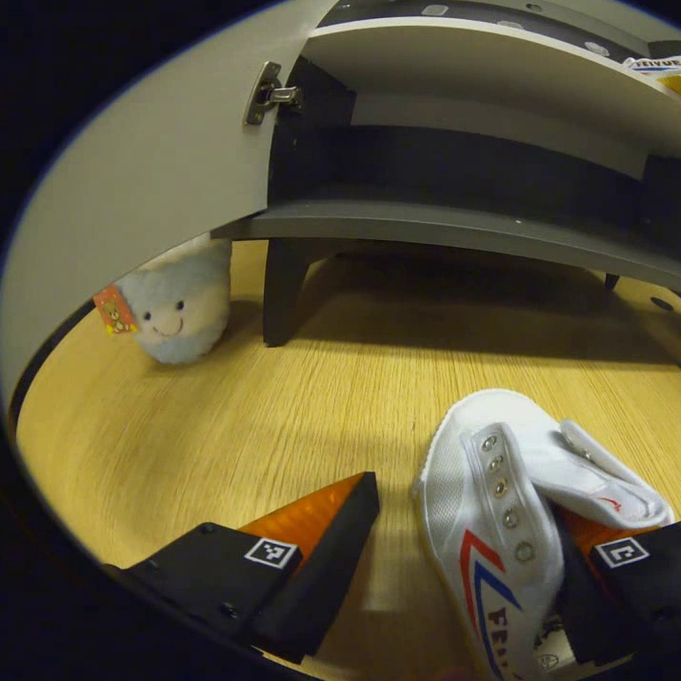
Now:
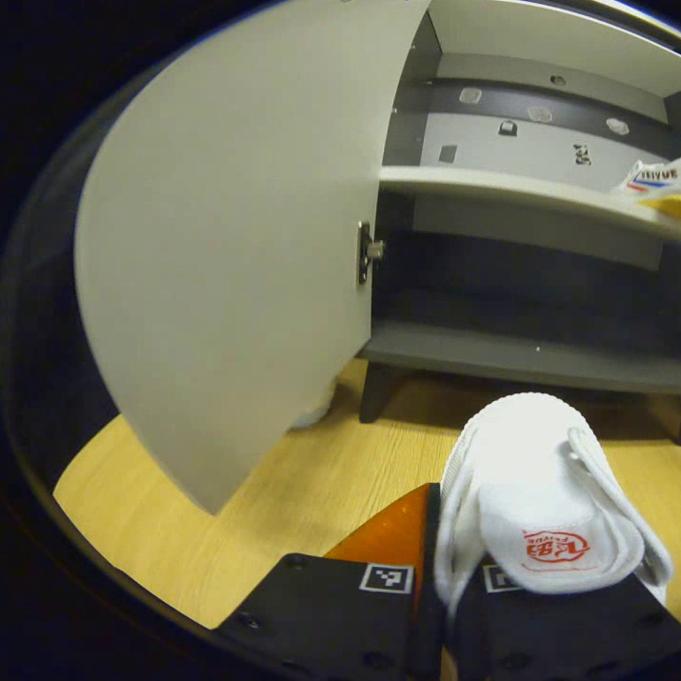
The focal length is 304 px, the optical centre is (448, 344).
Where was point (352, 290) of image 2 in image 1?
[237, 129]
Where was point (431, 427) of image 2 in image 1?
[368, 345]
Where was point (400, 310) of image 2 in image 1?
[324, 193]
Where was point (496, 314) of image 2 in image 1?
[454, 199]
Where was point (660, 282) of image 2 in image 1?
[647, 192]
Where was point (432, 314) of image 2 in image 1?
[368, 194]
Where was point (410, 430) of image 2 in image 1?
[336, 351]
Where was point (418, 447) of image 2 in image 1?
[347, 375]
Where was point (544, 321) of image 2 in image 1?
[518, 209]
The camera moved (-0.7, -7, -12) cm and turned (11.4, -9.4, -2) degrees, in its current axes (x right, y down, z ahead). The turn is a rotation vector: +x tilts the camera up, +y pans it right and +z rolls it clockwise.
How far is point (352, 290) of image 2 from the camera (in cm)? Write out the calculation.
Match in image 1: (237, 129)
Lens distortion: too large to triangulate
Depth by eye: about 26.0 cm
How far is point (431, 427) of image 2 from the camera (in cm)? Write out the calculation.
Match in image 1: (368, 345)
Lens distortion: too large to triangulate
Depth by eye: about 38.4 cm
